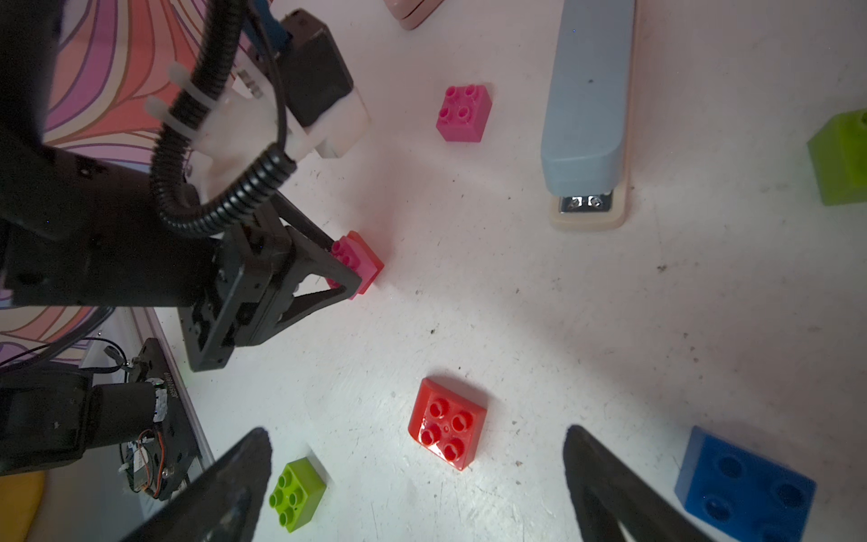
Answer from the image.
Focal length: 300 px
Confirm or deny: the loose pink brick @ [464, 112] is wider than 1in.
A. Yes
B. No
A.
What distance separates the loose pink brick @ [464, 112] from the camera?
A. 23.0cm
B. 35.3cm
A.
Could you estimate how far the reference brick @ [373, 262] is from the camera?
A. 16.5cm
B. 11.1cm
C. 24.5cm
C.
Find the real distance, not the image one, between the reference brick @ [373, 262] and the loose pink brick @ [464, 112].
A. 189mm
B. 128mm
B.
